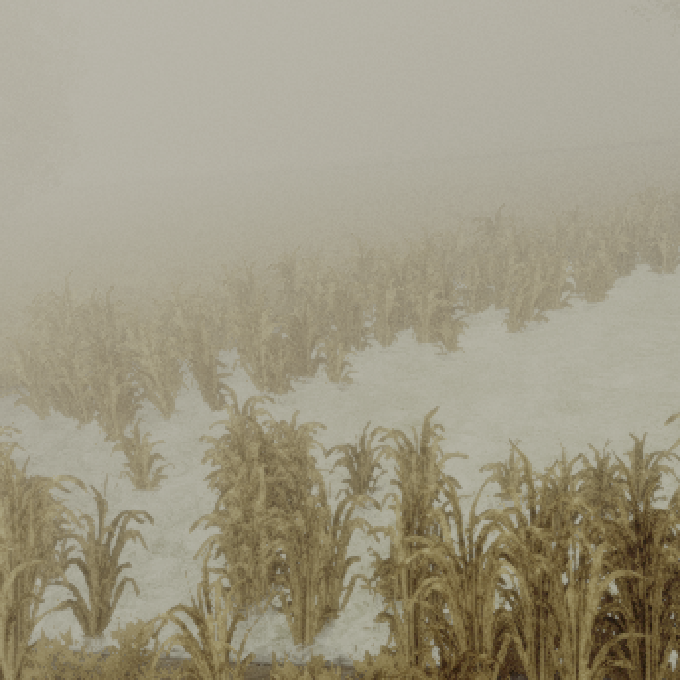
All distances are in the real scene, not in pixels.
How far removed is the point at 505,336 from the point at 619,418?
424 cm

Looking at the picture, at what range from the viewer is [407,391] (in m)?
12.2

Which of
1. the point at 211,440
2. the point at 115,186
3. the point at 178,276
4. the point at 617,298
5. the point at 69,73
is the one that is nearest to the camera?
the point at 211,440

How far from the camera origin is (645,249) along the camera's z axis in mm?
17344

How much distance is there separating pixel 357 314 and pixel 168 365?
13.0 ft

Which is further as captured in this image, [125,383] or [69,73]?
[69,73]

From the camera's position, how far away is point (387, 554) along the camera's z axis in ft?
26.3

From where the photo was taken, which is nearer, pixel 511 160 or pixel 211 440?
pixel 211 440

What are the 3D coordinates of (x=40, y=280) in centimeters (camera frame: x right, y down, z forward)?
(-1009, -201, 2227)

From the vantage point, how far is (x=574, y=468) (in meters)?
9.33

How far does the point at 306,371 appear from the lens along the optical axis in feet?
40.4

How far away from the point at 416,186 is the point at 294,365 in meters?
27.1

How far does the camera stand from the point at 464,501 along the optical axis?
8.91 meters

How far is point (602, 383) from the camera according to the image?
11.9 m

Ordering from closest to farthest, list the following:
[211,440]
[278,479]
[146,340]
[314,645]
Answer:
[314,645], [278,479], [211,440], [146,340]

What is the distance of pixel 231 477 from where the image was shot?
6.95 m

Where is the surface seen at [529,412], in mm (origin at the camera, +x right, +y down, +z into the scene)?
(3441, 1313, 11129)

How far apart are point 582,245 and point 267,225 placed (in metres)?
15.9

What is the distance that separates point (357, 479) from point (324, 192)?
33691 millimetres

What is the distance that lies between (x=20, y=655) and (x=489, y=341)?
10.9 metres

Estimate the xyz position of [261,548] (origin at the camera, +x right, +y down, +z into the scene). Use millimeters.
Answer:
(-788, 2162, 6586)

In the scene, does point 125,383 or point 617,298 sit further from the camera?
point 617,298
